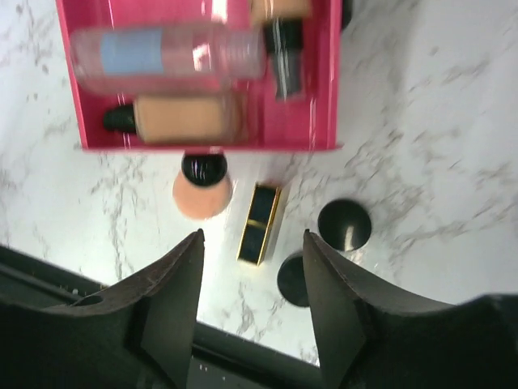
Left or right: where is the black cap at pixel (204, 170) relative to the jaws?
left
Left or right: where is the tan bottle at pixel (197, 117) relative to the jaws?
left
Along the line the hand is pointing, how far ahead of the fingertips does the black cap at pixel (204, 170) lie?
6.5 cm
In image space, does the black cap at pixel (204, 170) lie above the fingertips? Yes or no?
yes
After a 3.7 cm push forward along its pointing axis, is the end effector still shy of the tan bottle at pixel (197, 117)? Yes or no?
yes
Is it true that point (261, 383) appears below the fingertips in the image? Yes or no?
yes
